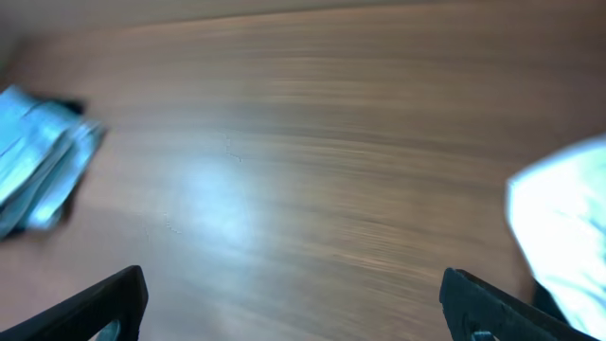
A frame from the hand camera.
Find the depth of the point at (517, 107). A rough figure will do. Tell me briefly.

14 inches from the camera.

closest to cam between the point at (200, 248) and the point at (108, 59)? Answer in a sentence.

The point at (200, 248) is the nearer one.

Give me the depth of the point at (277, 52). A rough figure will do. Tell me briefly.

Maybe 19 inches.

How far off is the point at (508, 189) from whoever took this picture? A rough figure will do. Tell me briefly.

13 inches.

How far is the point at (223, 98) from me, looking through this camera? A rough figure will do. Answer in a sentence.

It's roughly 20 inches from the lens.

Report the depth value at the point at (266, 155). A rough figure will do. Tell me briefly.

17 inches from the camera.

